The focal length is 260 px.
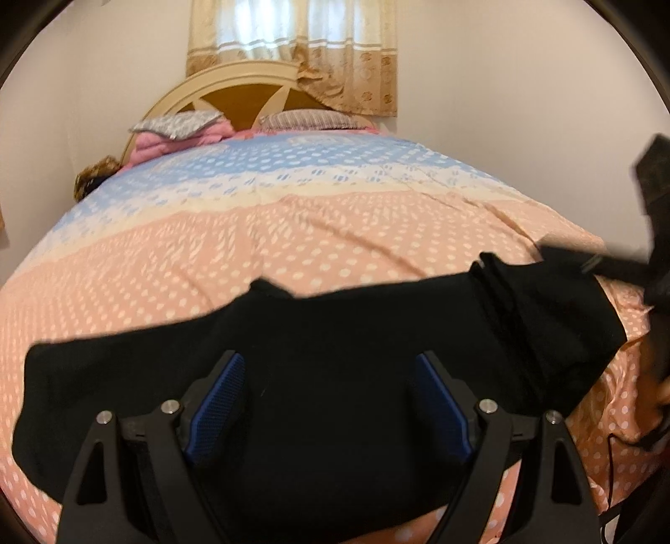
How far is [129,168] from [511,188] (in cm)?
162.5

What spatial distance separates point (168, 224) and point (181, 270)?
144 mm

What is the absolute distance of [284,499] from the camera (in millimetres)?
75

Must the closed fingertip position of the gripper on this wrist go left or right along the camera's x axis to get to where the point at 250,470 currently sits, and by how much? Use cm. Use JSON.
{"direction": "left", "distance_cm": 3.2}

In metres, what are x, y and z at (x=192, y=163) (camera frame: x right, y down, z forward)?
(-0.443, -0.402, 0.695)

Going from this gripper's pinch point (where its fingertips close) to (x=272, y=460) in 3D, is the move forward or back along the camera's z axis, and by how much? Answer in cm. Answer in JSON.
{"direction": "back", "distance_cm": 4.2}

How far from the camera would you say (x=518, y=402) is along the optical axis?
0.10 meters

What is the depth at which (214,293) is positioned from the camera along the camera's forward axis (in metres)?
0.22

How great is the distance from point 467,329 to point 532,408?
6.8cm

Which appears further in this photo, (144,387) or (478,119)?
(478,119)

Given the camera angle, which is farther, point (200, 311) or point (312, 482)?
point (200, 311)

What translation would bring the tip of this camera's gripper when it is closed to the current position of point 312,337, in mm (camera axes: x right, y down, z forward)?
(-8, -6, 11)

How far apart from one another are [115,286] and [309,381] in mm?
266

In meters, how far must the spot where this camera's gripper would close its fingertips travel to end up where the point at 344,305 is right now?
0.04

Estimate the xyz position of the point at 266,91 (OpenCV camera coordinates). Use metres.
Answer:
(-0.405, -1.285, 1.309)

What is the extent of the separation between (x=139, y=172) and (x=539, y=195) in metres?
2.05

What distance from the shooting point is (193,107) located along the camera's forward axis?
47.88 inches

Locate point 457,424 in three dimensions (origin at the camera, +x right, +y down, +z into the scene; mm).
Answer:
(40, 43, 64)

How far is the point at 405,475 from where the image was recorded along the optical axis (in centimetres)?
8.1

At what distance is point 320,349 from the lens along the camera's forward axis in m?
0.14

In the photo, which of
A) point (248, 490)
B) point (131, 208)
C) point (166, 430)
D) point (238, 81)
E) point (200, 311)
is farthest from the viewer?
point (238, 81)

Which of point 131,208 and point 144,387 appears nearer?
point 144,387

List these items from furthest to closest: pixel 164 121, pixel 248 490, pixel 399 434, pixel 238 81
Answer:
pixel 238 81 → pixel 164 121 → pixel 399 434 → pixel 248 490

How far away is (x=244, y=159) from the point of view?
26.53 inches

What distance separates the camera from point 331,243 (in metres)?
0.26

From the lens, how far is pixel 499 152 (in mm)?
1272

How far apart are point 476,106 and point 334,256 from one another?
1.97m
